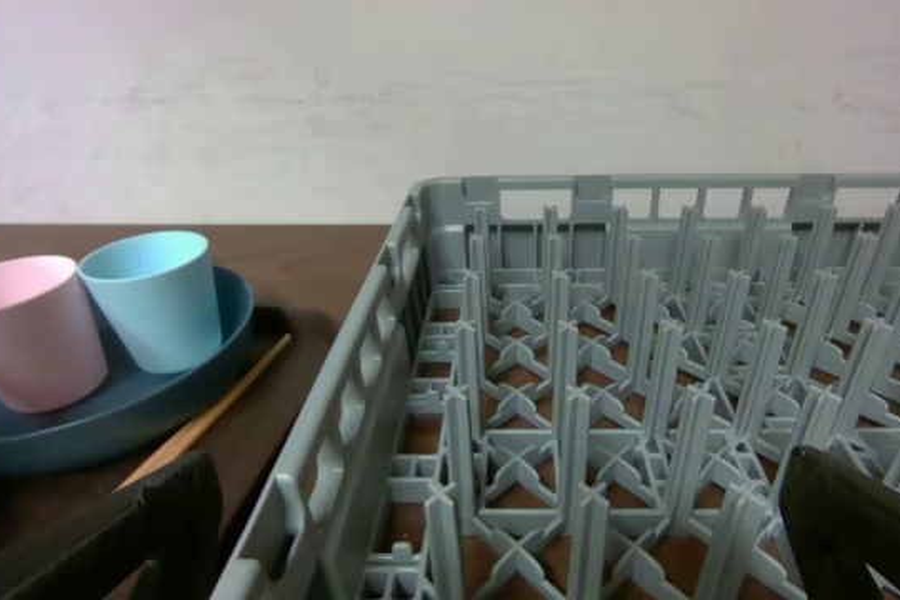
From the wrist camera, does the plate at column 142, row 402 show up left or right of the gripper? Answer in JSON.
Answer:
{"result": "left"}
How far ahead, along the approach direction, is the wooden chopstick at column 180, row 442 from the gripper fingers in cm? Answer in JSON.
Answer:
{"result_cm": 18.5}
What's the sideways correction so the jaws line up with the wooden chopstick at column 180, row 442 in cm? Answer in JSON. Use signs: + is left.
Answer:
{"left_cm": 19.8}
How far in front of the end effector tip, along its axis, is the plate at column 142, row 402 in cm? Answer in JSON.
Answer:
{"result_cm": 17.8}
